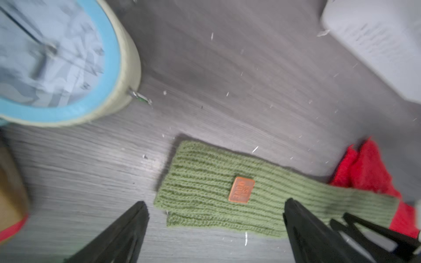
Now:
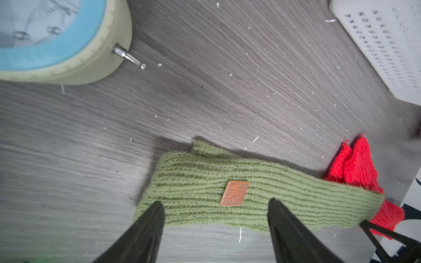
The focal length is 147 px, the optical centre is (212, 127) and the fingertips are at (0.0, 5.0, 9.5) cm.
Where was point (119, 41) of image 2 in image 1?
[131, 84]
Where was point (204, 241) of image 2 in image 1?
[211, 244]
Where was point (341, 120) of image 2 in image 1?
[344, 125]
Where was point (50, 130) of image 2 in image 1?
[81, 153]
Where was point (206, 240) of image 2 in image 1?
[213, 243]
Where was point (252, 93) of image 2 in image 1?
[248, 108]
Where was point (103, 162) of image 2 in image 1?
[122, 176]
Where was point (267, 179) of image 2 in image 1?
[271, 180]
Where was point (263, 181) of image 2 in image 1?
[267, 182]
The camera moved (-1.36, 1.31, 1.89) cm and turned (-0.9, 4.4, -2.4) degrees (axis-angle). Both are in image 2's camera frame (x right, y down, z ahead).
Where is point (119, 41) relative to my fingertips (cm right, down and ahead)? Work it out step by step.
In image 1: (131, 84)
Lens distortion: small
Corrected for the turn = (131, 84) rotated by (0.9, -4.4, 2.4) degrees = (117, 76)
Disparity in y = 76 − 41 = 35 px
Pixels from centre = 76 − 127 = -51 px
Depth = (focal length × move down − pixels from centre × move ahead) ÷ disparity = (147 × 1.31 − (-51) × 1.89) ÷ 35 = (192.57 − (-96.39)) ÷ 35 = 288.96 ÷ 35 = 8.3 cm
Right of the camera ≈ -5.2 cm
Down from the camera ≈ -4.5 cm
Offset = (right, down, depth) − fingertips = (-5.2, -4.5, 8.3) − (0.0, 5.0, 9.5) = (-5.2, -9.5, -1.2) cm
Between the fingers? no
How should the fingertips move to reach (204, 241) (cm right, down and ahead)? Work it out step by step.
In image 1: (211, 244)
Lens distortion: small
Corrected for the turn = (211, 244) rotated by (0.9, -4.4, 2.4) degrees = (195, 240)
Disparity in x = 195 − 204 = -9 px, too small to triangulate
Depth ≈ 18.8 cm
Right of the camera ≈ -1.1 cm
Down from the camera ≈ 13.7 cm
Offset = (right, down, depth) − fingertips = (-1.1, 13.7, 18.8) − (0.0, 5.0, 9.5) = (-1.1, 8.7, 9.3) cm
Between the fingers? no
